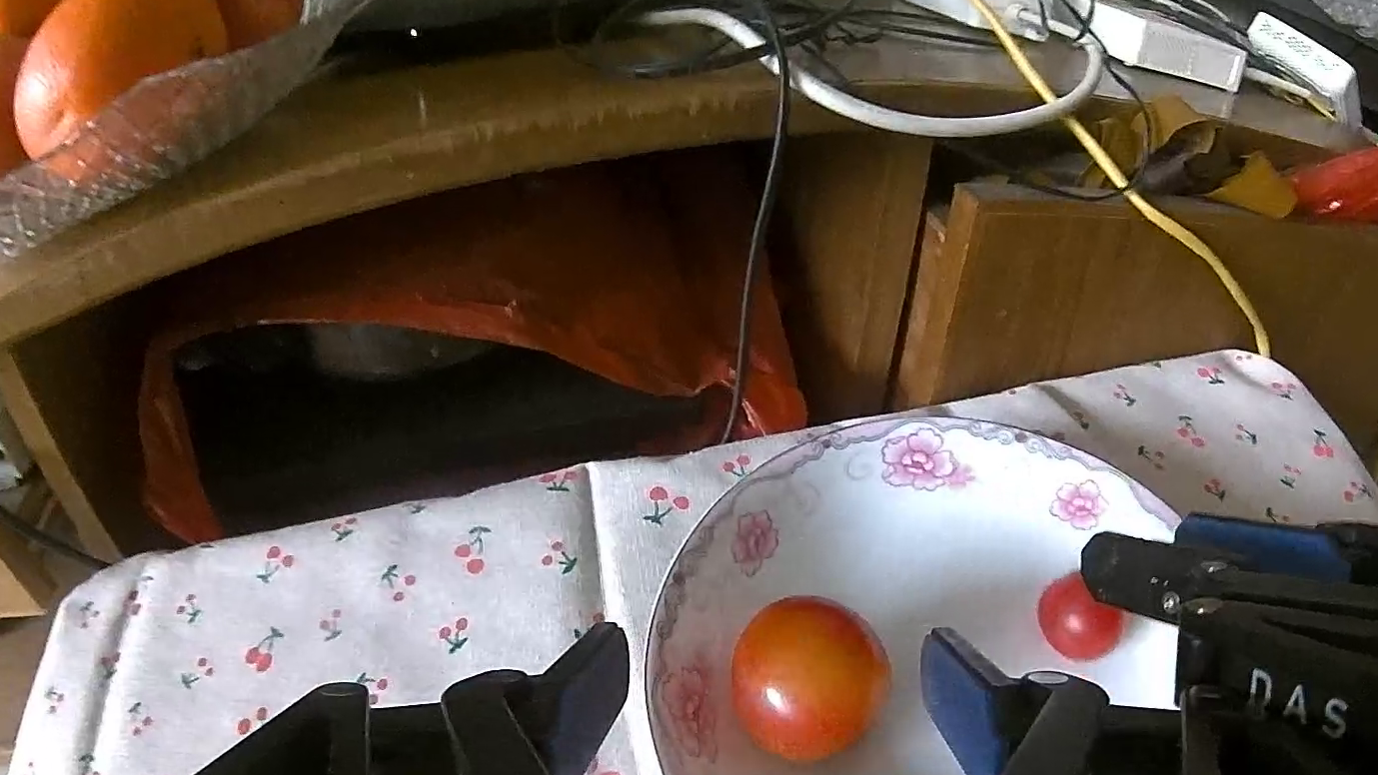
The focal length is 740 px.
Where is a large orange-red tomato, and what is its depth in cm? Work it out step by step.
Pixel: (808, 676)
Endpoints: (739, 637), (872, 723)
Apparent size = sqrt((872 - 739)**2 + (723 - 637)**2) = 158 px
Actual size ~ 4.2 cm
Depth = focal length * actual size / apparent size = 740 * 4.2 / 158 = 19.7 cm
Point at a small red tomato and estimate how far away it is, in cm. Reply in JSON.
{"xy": [1077, 621], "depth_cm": 21.2}
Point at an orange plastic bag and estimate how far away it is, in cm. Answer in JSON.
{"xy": [540, 317], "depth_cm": 31.6}
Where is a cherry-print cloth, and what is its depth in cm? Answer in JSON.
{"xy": [330, 594], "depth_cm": 23.6}
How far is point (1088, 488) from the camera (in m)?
0.24
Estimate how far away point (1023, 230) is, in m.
0.27
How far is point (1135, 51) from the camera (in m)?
0.38
